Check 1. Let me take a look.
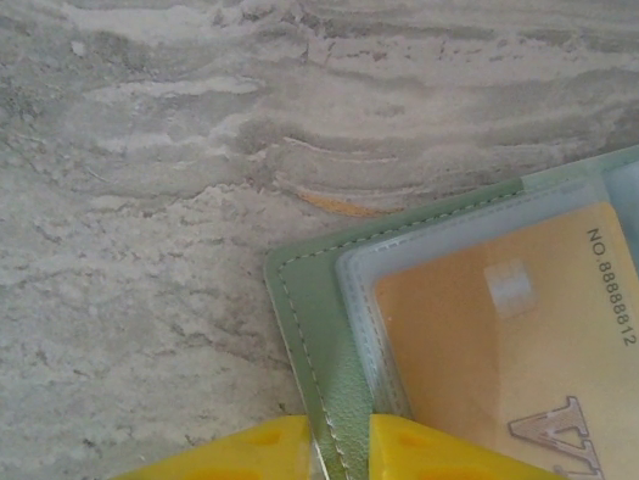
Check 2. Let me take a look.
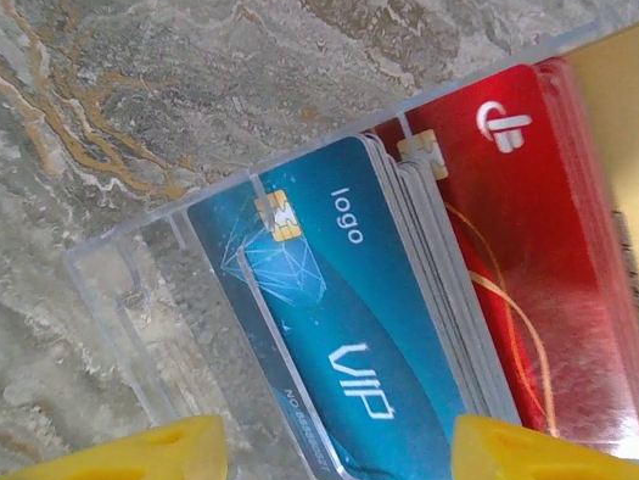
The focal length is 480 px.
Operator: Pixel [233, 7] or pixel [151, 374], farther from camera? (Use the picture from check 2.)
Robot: Pixel [233, 7].
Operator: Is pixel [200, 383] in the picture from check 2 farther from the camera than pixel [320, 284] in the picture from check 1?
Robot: Yes.
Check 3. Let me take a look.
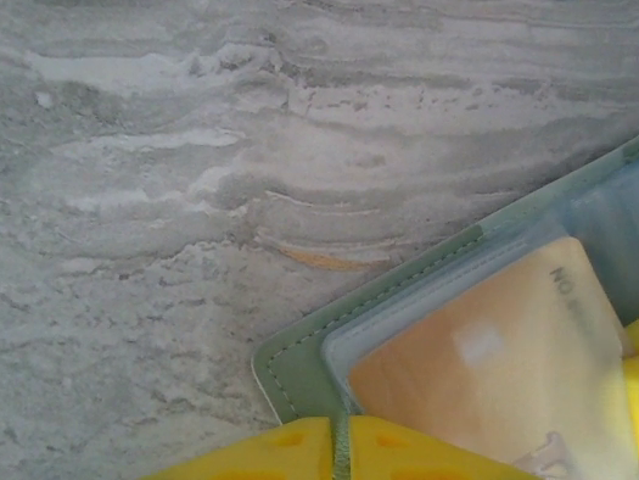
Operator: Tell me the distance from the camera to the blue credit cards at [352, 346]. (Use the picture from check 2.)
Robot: 10.9 cm.
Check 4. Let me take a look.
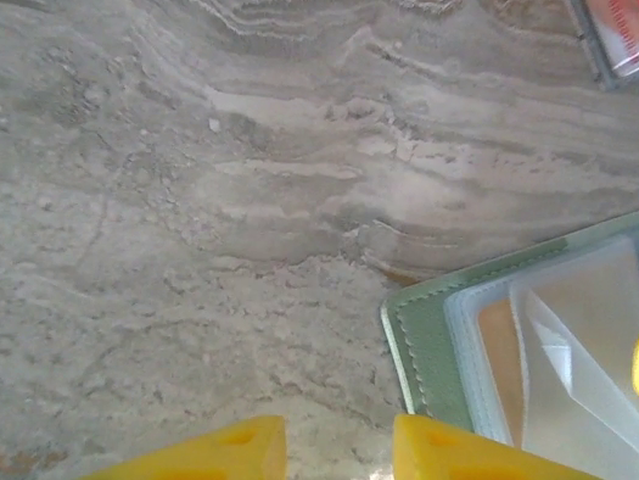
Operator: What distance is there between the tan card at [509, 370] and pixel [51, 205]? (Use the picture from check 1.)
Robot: 9.2 cm.
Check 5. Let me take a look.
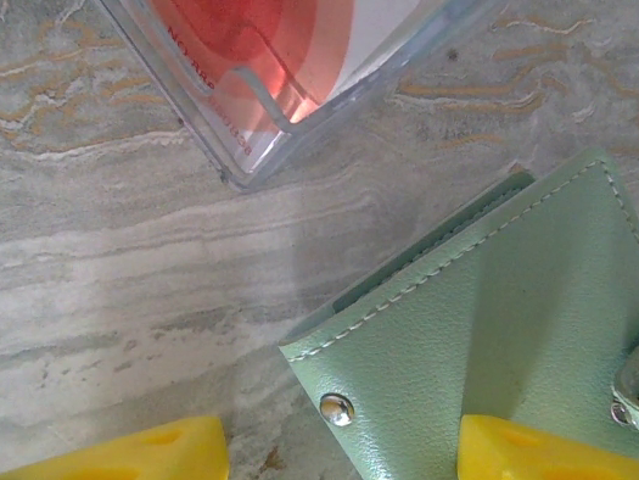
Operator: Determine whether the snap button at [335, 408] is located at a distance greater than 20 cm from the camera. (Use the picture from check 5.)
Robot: No.
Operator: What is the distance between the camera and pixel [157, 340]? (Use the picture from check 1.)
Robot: 9.1 cm.
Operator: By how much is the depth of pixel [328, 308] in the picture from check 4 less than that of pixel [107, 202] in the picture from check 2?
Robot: 2.4 cm.
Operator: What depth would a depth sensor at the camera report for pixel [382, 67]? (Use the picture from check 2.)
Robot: 20.7 cm.
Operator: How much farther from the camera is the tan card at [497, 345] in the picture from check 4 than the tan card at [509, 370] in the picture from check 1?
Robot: 3.3 cm.
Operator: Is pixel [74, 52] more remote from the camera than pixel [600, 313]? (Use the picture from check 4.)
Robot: No.
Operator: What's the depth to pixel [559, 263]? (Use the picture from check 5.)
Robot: 9.6 cm.
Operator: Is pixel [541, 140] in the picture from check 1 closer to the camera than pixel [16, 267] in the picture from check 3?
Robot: No.
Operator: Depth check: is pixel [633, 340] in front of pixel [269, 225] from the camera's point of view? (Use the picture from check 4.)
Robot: No.
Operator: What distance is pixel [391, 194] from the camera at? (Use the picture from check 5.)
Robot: 10.7 cm.
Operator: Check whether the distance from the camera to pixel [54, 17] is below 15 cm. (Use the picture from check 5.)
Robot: Yes.
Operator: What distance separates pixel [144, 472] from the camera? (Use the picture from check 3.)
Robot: 8.6 cm.
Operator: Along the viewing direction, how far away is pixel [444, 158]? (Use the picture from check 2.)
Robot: 10.1 cm.
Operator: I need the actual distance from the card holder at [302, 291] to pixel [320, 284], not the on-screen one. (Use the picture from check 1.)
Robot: 0.4 cm.
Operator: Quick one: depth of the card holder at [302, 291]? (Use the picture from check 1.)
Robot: 9.4 cm.
